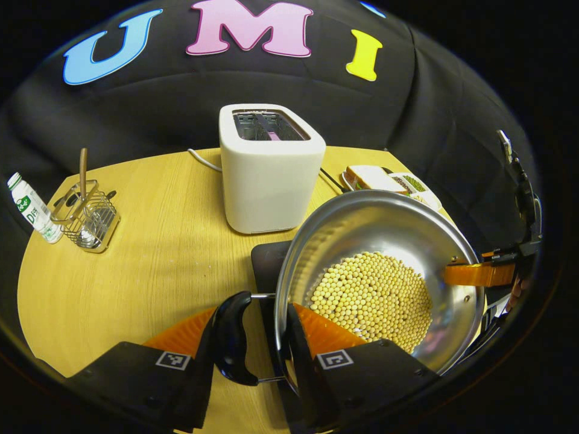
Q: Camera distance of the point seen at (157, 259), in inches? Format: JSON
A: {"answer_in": 9.3}
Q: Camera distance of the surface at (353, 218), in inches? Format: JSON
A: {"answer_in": 8.0}
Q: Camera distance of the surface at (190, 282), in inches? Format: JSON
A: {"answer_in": 8.9}
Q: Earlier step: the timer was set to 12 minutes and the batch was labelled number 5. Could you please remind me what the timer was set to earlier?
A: The timer was set to 12 minutes.
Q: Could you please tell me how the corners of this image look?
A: Dark, with heavy vignetting
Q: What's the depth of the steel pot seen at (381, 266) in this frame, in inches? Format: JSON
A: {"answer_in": 8.6}
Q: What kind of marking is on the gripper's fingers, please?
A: Black-and-white square tags
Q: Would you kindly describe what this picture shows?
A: A wide-angle view shows a gripper holding the black handle of a metal pot of small yellowish round pieces, with a white appliance and a wire basket on a wooden table and large colourful letters on a dark backdrop behind.
